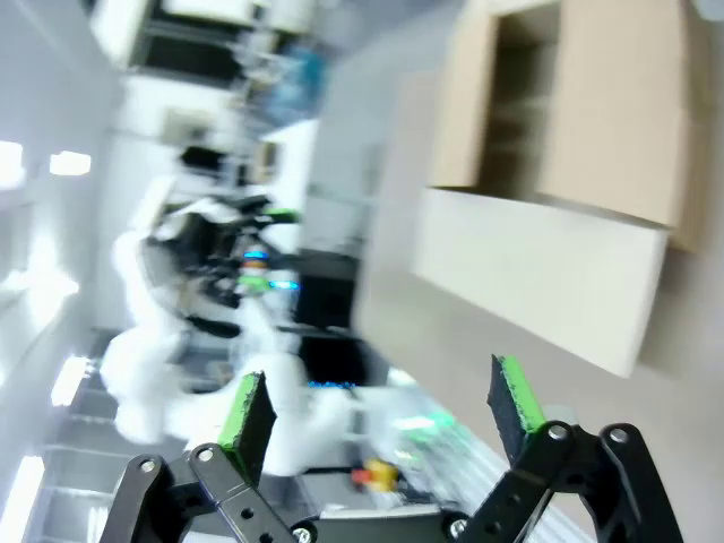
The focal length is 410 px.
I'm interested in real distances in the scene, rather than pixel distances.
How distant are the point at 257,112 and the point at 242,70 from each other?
2.415ft

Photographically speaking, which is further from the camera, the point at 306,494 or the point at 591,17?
the point at 306,494

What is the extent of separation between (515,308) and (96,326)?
15.581 ft

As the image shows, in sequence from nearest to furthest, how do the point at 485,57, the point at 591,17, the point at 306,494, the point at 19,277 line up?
the point at 591,17 < the point at 485,57 < the point at 19,277 < the point at 306,494

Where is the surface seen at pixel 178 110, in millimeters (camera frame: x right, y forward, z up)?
(-1984, 3873, 1833)

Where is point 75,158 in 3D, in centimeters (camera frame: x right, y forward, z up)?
(-245.4, 281.3, 104.0)

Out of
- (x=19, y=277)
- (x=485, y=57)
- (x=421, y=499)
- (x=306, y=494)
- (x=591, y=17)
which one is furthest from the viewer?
(x=306, y=494)

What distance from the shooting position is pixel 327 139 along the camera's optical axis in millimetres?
3351

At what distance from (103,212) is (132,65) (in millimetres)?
1627

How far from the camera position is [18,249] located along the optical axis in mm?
1996

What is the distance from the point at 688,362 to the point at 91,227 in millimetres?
4408

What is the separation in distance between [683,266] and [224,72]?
15.408ft

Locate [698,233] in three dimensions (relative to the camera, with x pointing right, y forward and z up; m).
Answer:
(0.328, 0.306, 0.046)

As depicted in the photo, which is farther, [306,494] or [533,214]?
[306,494]

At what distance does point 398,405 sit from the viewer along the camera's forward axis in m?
0.848

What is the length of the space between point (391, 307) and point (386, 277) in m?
0.068

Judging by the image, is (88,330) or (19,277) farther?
(88,330)

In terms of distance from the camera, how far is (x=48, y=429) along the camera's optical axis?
7.959ft

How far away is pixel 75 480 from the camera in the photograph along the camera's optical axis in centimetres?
238.1

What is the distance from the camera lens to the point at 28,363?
2.200 m

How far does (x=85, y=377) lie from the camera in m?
3.352

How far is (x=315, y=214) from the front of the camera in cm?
310.7

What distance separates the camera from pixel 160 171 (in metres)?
3.944
